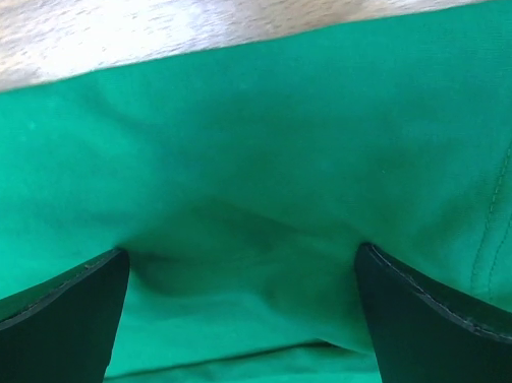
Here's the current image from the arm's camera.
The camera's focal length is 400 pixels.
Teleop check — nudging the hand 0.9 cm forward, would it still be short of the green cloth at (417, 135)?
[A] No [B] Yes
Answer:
[B]
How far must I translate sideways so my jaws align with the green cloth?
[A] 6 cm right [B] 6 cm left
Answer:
[A]
